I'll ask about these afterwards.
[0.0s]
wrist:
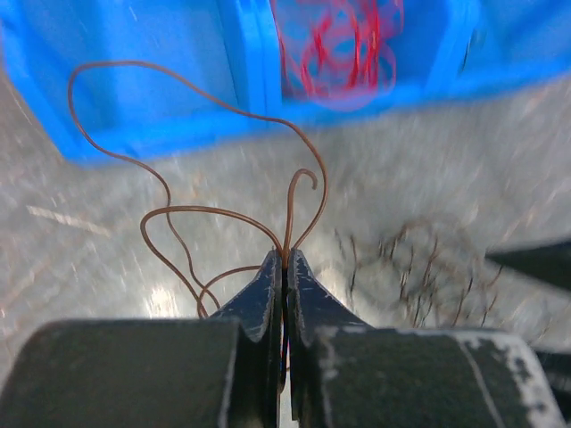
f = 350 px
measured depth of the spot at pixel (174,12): 13.0 inches
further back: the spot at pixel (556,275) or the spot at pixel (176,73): the spot at pixel (176,73)
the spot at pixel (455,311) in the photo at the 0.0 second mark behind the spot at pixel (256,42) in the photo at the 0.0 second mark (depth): 4.7 inches
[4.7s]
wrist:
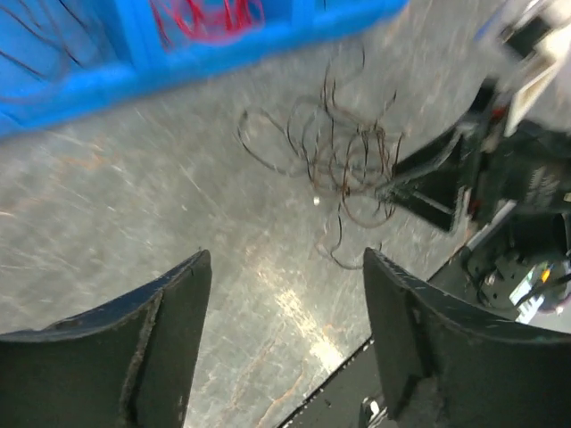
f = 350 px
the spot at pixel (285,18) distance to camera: 13.3 inches
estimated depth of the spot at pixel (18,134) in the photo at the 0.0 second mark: 11.8 inches
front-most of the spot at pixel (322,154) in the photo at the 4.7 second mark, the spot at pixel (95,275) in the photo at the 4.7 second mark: the spot at pixel (95,275) in the photo at the 4.7 second mark
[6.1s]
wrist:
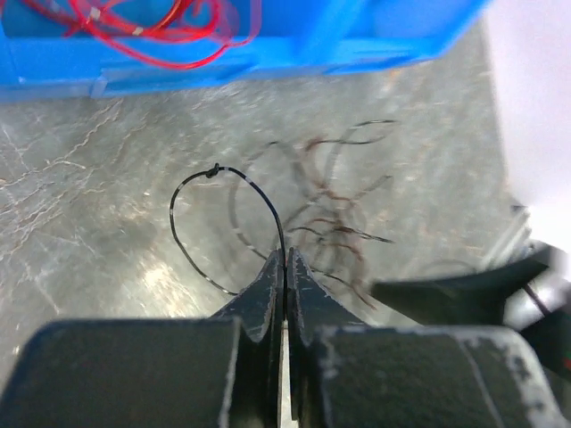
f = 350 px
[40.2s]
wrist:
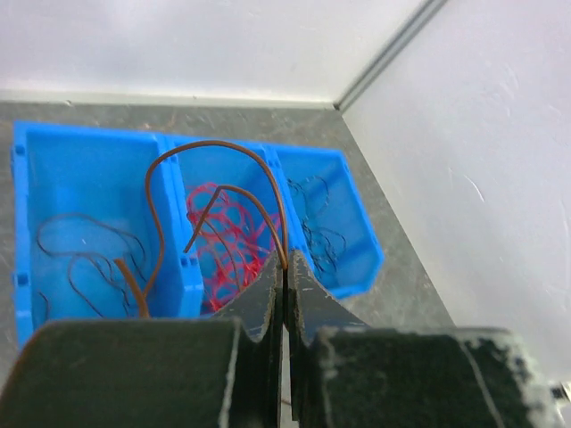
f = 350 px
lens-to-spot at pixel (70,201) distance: 17.7 inches
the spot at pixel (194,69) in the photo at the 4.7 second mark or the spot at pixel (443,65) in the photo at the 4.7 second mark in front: the spot at pixel (194,69) in the photo at the 4.7 second mark
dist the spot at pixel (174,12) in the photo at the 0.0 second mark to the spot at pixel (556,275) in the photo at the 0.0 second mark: 15.4 inches
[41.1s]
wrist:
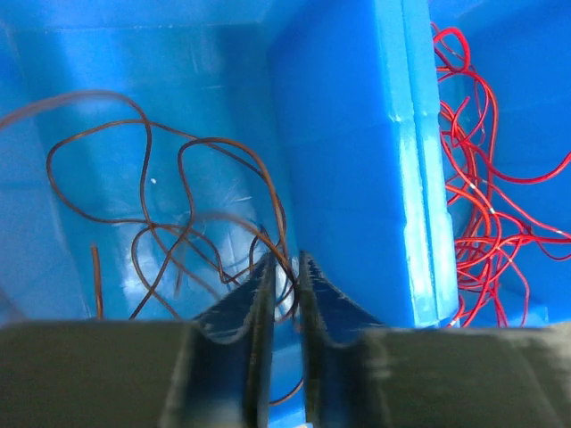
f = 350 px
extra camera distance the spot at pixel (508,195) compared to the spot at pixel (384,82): 5.2 inches
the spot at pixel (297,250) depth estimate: 8.7 inches
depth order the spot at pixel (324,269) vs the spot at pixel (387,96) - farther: the spot at pixel (324,269)
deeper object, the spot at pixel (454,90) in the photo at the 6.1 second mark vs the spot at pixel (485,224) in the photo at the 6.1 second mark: the spot at pixel (485,224) in the photo at the 6.1 second mark
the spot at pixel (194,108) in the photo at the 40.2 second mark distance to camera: 25.0 inches
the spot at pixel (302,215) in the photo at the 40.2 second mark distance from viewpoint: 25.3 inches
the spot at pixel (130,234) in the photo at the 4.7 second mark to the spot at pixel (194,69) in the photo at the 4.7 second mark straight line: 6.3 inches
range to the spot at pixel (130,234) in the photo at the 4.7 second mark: 12.3 inches
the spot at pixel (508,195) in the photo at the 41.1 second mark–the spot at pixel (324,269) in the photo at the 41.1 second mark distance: 6.0 inches
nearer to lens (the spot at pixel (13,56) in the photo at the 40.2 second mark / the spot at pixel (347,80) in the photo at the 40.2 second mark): the spot at pixel (13,56) in the photo at the 40.2 second mark
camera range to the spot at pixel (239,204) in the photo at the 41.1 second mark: 8.3 inches
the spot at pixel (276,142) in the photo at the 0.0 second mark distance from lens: 13.1 inches
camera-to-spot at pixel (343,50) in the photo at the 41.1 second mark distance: 5.1 inches
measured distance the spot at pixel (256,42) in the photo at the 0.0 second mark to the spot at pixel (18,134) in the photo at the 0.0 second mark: 9.1 inches
